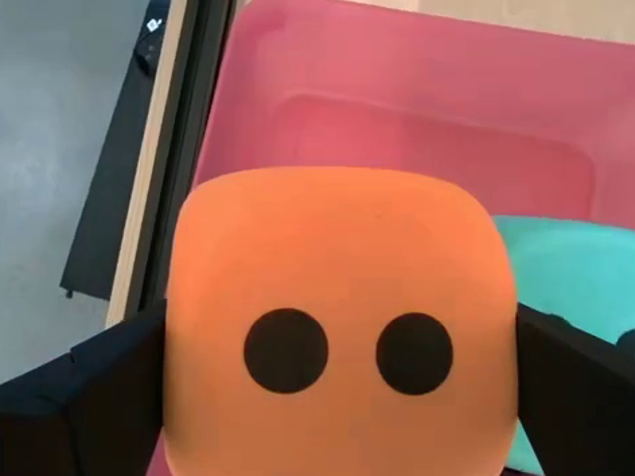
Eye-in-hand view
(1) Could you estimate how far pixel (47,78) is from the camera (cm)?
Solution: Around 121.8 cm.
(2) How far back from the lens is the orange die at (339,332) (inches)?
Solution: 3.4 in or so.
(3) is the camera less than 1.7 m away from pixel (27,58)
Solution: yes
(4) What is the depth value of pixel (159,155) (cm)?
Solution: 24.9 cm.
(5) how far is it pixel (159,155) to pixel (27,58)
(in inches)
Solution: Straight line: 52.8 in.
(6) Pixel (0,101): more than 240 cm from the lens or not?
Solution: no
